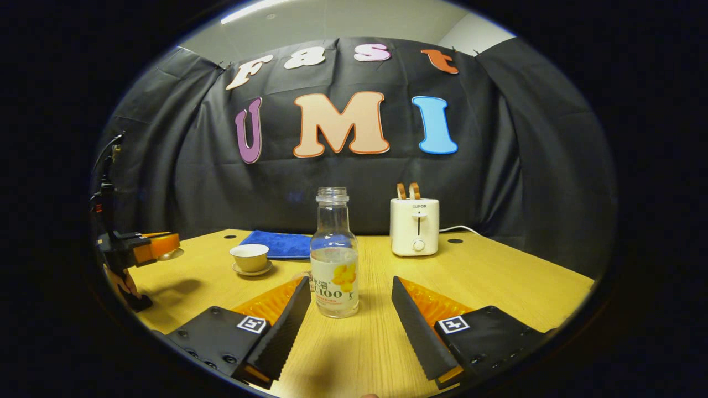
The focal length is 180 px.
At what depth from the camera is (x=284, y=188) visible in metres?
0.692

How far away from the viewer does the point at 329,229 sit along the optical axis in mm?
201

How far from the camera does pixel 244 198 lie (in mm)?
690

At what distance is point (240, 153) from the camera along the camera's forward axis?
66.3cm

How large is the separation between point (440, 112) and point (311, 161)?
0.598 meters

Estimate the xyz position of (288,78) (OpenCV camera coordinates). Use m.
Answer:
(-0.344, -0.730, 0.640)

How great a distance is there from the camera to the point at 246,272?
28.5 centimetres

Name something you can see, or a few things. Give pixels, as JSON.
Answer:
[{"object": "water bottle", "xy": [334, 260]}]

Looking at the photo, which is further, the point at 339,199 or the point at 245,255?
the point at 245,255

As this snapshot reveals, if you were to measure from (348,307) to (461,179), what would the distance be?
2.159 feet

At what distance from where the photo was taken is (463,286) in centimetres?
24.5

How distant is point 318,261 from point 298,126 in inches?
26.49

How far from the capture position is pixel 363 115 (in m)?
0.625

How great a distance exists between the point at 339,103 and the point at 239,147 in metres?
0.508

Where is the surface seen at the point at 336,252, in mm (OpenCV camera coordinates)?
(-21, 62, 189)

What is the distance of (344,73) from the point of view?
2.029ft

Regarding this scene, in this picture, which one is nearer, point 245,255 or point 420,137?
point 245,255
